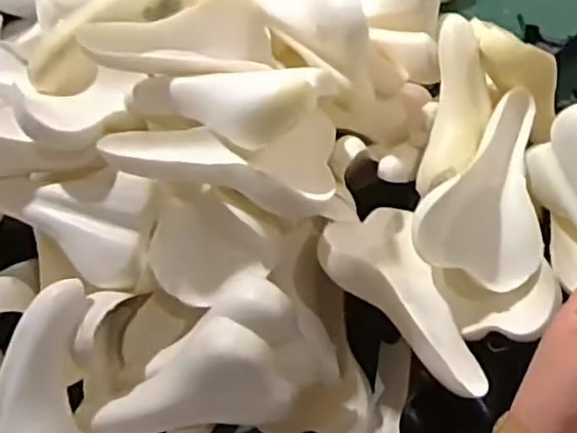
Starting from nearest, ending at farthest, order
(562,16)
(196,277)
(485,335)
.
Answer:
(485,335), (196,277), (562,16)

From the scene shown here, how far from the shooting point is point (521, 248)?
0.780m

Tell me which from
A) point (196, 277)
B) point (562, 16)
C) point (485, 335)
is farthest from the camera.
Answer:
point (562, 16)

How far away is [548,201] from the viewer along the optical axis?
78.6 cm

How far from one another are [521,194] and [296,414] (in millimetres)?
409

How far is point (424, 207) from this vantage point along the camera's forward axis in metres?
0.753

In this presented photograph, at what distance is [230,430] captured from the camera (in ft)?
3.007

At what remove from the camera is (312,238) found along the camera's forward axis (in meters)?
0.830

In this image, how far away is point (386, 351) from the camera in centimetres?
85.9

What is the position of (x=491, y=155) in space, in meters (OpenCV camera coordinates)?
(0.255, -0.077, 0.792)

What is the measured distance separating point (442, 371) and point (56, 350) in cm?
42.7

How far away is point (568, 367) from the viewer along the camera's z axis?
1.123 feet

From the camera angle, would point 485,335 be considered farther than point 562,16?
No

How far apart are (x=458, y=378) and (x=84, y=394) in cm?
45.6

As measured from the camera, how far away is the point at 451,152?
0.832 meters

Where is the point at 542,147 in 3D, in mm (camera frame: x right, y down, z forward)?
(323, -89, 792)

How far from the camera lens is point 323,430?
33.40 inches

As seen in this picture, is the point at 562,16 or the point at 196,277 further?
the point at 562,16

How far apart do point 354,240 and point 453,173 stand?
15.0cm

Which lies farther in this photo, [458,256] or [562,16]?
[562,16]

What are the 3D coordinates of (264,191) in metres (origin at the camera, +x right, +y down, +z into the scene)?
(-0.020, -0.027, 0.767)

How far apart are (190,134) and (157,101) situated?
56 millimetres

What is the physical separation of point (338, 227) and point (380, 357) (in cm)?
20.1
